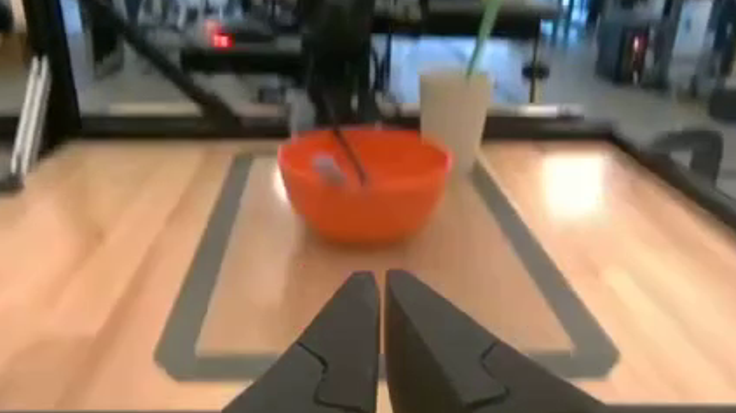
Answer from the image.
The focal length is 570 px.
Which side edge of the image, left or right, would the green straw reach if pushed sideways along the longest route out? Left
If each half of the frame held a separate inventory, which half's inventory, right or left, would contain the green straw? Right
